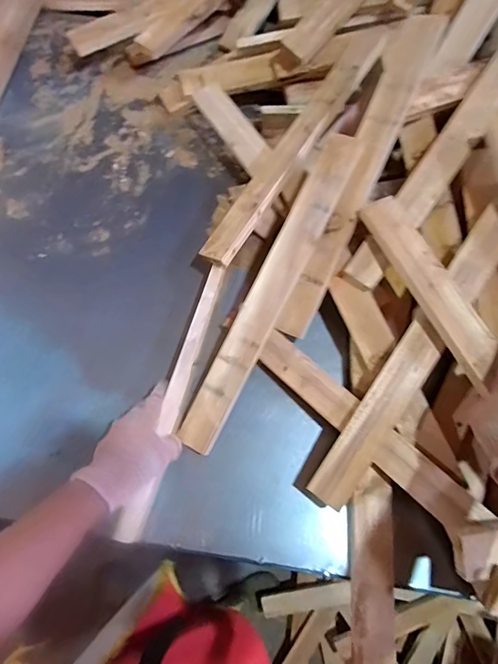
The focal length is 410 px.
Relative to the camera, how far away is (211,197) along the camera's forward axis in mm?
741

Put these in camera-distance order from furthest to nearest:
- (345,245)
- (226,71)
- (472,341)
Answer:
(226,71)
(345,245)
(472,341)

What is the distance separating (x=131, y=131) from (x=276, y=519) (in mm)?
744

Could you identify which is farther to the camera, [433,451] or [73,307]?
[73,307]

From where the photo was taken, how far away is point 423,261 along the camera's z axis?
0.55m

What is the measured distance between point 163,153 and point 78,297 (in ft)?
1.08

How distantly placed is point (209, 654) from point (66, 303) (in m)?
0.60

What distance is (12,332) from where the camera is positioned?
0.65 meters

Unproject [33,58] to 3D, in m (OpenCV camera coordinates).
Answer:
(-0.466, -0.591, 0.880)

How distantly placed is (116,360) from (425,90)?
0.64 metres

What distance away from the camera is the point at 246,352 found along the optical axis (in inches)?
22.29

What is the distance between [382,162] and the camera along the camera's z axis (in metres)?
0.60

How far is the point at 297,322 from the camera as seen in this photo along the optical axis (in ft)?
2.01

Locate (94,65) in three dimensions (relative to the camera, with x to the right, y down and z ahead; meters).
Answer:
(-0.327, -0.564, 0.862)

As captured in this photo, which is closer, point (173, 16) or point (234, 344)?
point (234, 344)

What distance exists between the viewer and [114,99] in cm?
83.7

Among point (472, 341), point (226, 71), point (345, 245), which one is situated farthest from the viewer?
point (226, 71)

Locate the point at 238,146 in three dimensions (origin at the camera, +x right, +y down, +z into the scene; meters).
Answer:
(-0.018, -0.325, 0.715)

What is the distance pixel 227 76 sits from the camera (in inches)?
30.04

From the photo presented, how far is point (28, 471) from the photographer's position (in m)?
0.58

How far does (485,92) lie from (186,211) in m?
0.50

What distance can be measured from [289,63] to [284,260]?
0.40 m

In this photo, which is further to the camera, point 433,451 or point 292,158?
point 292,158
